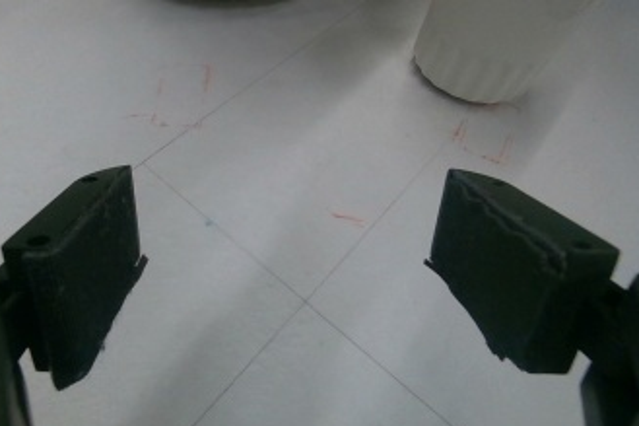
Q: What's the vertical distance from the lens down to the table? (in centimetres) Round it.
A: 15
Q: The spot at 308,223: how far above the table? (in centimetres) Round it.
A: 0
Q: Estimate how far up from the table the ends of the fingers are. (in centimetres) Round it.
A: 6
